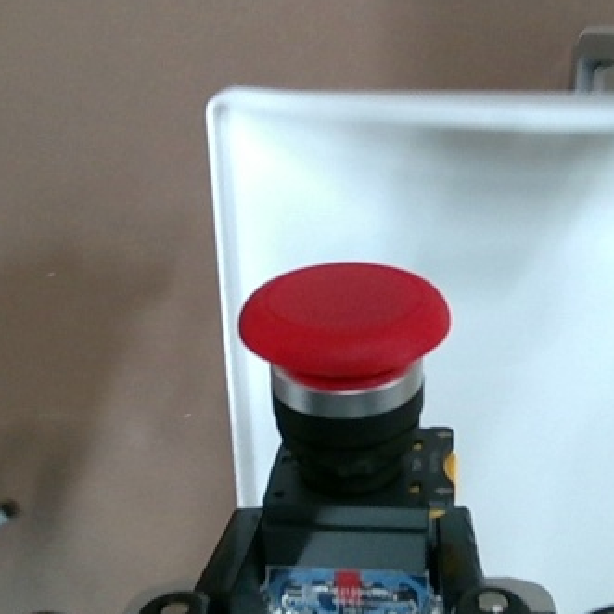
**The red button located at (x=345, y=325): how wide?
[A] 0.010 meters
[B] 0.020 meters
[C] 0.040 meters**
[C]

